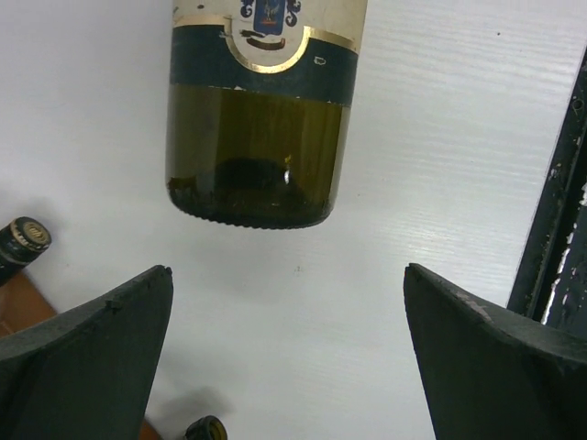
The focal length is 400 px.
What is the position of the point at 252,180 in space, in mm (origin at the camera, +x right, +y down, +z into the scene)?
(-14, -14, 137)

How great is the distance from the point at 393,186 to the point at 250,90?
6.03 inches

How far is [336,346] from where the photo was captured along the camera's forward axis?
0.290m

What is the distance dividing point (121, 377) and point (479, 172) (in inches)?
9.13

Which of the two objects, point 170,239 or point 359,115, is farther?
point 170,239

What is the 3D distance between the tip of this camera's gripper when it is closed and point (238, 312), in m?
0.157

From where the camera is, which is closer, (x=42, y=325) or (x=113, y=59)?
(x=42, y=325)

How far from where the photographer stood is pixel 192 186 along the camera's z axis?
14.2 cm

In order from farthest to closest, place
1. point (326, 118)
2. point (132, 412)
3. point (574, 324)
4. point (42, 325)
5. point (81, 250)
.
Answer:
1. point (81, 250)
2. point (574, 324)
3. point (326, 118)
4. point (132, 412)
5. point (42, 325)

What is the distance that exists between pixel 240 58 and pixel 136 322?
3.46 inches

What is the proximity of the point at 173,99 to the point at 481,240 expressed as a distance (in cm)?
21.2

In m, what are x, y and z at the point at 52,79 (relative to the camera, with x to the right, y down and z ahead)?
(-0.168, -0.098, 0.273)

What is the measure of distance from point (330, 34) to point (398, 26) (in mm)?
129

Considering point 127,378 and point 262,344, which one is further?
point 262,344

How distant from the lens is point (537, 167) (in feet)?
0.806

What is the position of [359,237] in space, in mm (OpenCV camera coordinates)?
(45, 12, 270)

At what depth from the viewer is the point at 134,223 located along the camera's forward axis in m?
0.289

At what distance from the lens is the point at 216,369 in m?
0.307

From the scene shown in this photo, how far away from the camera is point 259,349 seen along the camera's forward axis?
0.299m

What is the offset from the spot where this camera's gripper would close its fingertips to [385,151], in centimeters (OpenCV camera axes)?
(6.2, -6.3, 10.6)

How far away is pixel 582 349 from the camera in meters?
0.070

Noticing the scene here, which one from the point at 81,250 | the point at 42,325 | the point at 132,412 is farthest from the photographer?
the point at 81,250

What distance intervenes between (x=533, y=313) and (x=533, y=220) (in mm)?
66

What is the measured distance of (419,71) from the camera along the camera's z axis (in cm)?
24.2

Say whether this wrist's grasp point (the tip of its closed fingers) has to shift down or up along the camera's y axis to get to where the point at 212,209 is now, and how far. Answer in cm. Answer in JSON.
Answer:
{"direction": "up", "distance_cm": 2.3}

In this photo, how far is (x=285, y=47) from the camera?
0.421 feet

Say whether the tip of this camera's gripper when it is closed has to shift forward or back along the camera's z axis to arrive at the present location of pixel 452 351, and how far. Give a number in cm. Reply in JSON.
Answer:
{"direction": "back", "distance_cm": 4.7}
